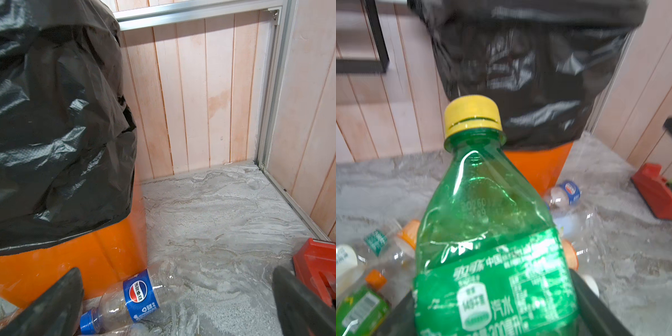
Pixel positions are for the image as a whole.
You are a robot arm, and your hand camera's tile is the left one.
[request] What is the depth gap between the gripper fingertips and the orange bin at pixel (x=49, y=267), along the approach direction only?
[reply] 12.3 centimeters
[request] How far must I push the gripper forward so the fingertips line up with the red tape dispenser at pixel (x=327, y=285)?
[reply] 10.6 centimeters
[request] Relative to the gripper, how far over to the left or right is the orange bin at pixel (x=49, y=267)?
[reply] left by 17.7 centimeters
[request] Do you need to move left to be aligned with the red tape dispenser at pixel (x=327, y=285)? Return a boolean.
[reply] false
